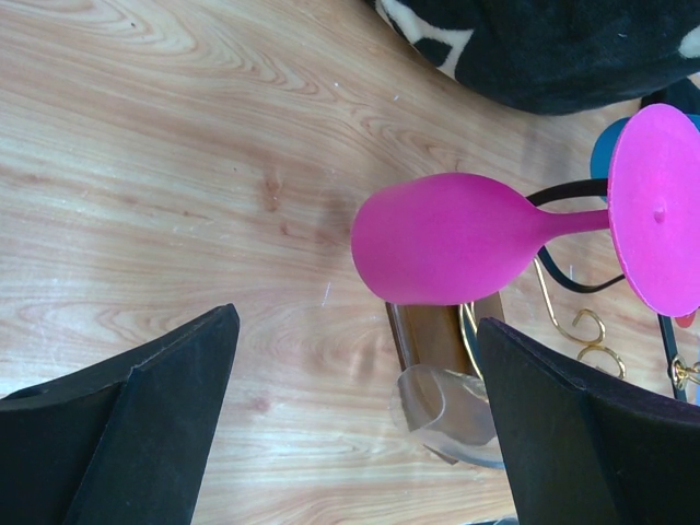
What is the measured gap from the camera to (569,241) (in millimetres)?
541

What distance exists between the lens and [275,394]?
345 mm

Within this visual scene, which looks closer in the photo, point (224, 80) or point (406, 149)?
point (224, 80)

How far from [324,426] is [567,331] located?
13.55 inches

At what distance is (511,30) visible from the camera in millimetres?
305

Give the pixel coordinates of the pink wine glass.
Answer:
(448, 235)

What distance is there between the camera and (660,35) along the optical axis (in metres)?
0.274

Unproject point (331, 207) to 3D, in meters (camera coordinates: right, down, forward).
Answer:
(-0.022, -0.051, 0.373)

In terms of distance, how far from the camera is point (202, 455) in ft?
0.393

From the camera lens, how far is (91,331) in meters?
0.282

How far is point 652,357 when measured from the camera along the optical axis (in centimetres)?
64.3

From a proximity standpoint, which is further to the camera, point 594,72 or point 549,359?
point 594,72

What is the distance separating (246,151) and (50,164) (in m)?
0.130

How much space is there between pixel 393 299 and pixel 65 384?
0.681 ft

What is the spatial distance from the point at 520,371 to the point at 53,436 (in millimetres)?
98

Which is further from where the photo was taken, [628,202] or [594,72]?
[594,72]

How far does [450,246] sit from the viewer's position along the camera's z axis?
21.4 cm

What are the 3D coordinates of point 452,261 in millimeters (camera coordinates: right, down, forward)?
(48, -2, 216)
